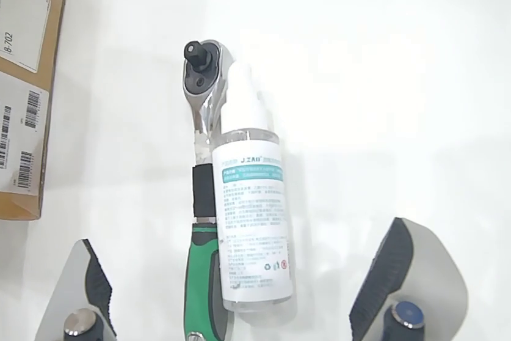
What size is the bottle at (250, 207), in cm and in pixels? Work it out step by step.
True span ~ 14.9 cm
Opposite edges: (238, 62), (259, 310)
Apparent span = sqrt((259 - 238)**2 + (310 - 62)**2) = 249 px
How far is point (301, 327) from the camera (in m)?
0.178
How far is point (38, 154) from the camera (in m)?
0.271
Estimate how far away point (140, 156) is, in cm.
23.3
